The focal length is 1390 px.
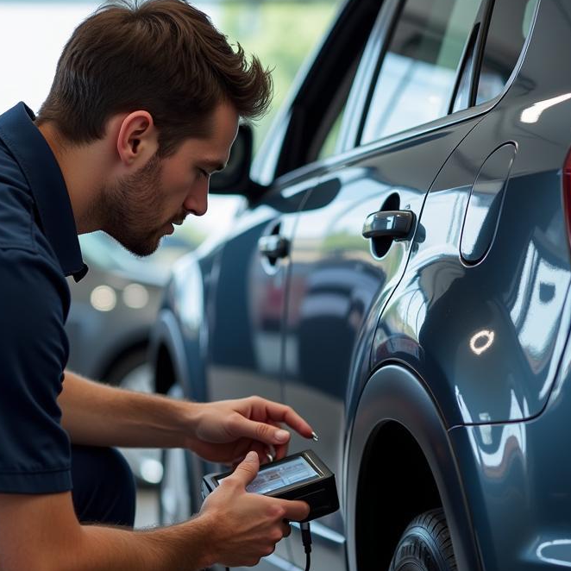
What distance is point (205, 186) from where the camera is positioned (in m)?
2.03

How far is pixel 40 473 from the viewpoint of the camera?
5.17 ft

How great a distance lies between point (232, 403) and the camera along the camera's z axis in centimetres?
236

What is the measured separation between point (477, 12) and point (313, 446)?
767mm

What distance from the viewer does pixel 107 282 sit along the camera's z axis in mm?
7789

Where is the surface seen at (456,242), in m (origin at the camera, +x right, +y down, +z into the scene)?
(0.22, -0.05, 1.80)

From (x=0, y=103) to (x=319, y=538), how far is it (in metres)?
10.2

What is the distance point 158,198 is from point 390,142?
0.52m

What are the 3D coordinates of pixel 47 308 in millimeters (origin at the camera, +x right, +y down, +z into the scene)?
(-271, 26, 1582)

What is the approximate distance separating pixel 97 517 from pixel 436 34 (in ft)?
3.32

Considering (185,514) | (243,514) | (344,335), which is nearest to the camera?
(243,514)

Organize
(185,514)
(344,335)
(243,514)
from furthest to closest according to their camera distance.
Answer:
1. (185,514)
2. (344,335)
3. (243,514)

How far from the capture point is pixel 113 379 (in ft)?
24.9

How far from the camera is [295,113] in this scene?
10.4ft

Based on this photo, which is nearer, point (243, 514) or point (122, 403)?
point (243, 514)

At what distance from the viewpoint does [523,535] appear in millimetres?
1562

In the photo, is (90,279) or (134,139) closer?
(134,139)

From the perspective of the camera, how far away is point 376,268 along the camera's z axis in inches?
83.3

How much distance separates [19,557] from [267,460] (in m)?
0.81

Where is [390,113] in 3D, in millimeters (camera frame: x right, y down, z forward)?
(187, -307, 2508)

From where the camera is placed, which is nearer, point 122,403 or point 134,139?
point 134,139

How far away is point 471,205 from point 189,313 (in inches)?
67.1

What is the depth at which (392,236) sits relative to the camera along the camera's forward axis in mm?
2047
